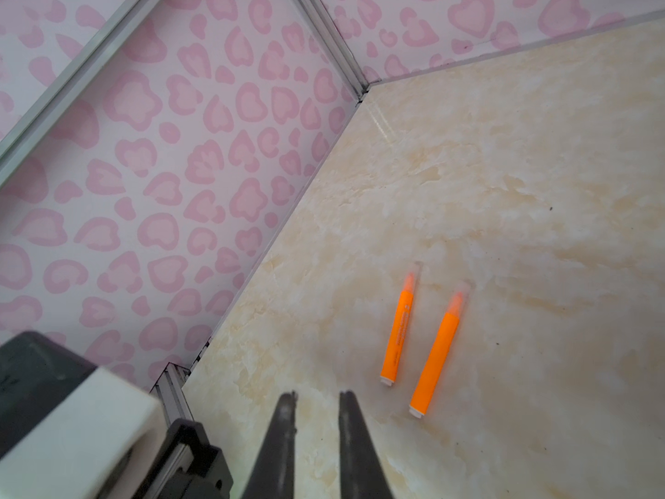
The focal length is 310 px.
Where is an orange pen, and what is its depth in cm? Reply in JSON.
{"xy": [421, 398], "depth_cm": 29.3}
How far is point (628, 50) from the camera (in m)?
0.352
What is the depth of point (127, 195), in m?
0.544
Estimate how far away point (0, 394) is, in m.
0.073
